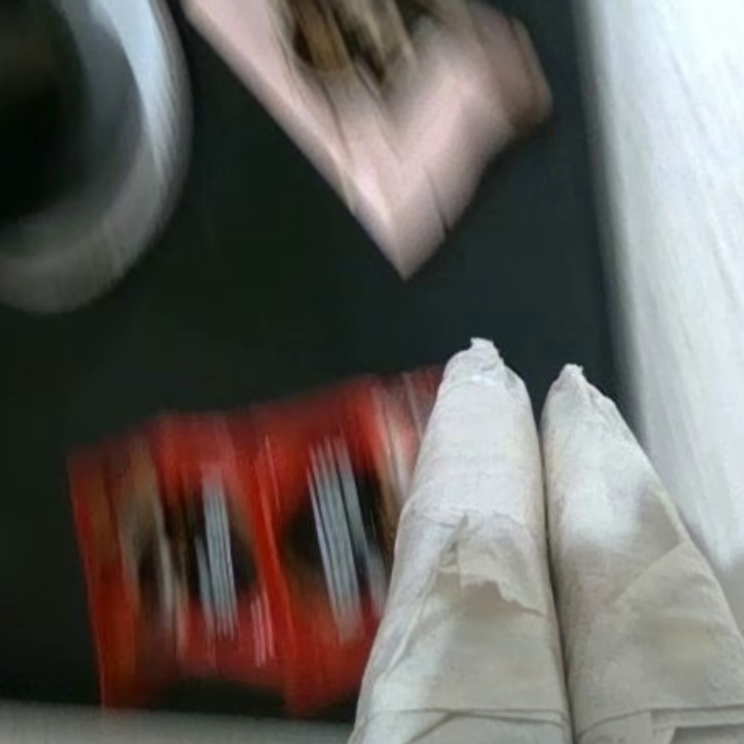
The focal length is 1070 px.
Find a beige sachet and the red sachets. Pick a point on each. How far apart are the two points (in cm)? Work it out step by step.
Beige sachet: at (372, 102), depth ≈ 24.6 cm
Red sachets: at (226, 548), depth ≈ 29.3 cm
Difference in the image plane ≈ 11.5 cm
Depth difference = 29.3 − 24.6 = 4.7 cm
Distance = √(difference in the image plane² + depth difference²) = √(11.5² + 4.7²) = 12.4 cm
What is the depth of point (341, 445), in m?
0.273
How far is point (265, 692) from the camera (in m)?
0.302
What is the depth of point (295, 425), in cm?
28.1
